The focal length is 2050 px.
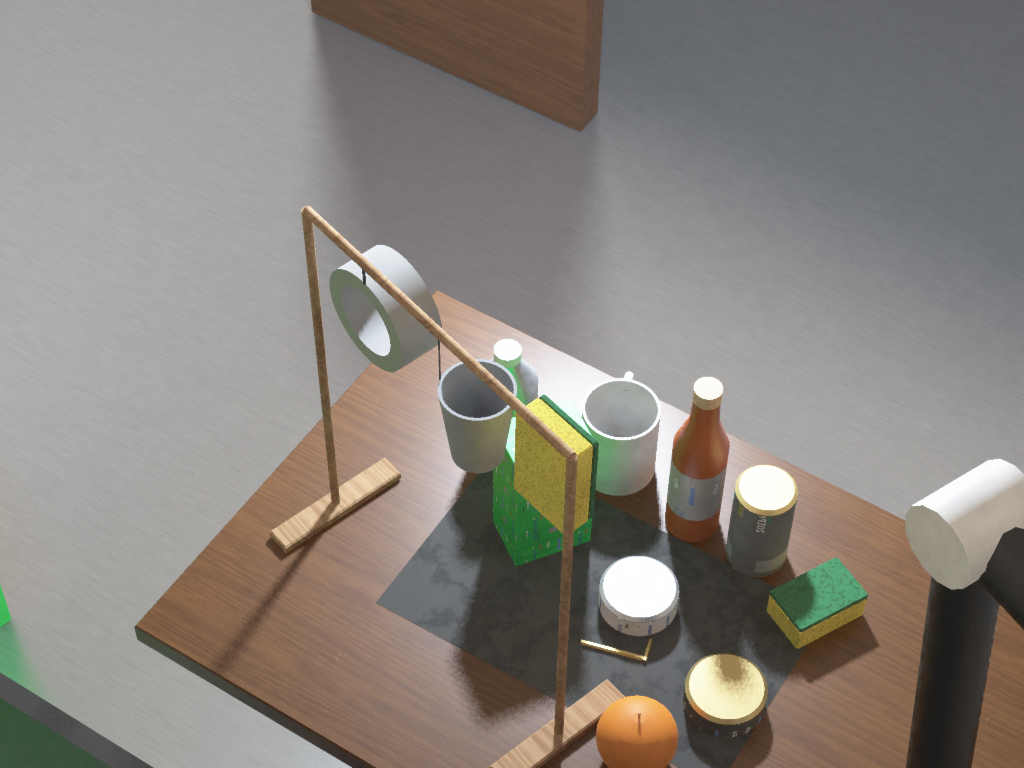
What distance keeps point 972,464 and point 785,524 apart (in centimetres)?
129.3

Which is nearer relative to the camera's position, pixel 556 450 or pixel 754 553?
pixel 556 450

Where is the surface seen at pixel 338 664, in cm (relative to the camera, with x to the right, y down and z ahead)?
(-18.2, 29.5, 215.8)

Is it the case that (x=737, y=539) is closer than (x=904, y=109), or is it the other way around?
(x=737, y=539)

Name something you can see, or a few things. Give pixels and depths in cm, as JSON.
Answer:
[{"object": "hex key", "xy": [621, 652], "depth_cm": 216.3}, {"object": "sponge", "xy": [550, 465], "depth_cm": 177.8}]

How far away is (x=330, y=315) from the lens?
356.3 centimetres

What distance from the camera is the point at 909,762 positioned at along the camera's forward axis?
1.794m

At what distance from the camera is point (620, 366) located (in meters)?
3.495

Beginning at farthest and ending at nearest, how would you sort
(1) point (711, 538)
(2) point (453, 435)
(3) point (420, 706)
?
(1) point (711, 538)
(3) point (420, 706)
(2) point (453, 435)

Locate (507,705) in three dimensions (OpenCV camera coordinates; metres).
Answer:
(-0.005, 0.333, 2.128)

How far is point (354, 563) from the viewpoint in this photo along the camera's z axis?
2239mm

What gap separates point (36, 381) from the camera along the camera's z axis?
346.5cm

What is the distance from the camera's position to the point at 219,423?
3.411 meters

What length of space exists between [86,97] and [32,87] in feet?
0.361

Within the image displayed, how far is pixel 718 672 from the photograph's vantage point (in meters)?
2.113

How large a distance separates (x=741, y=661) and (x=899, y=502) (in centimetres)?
126.1

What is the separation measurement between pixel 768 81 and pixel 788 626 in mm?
1982

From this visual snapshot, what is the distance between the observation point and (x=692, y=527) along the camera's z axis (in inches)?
88.16
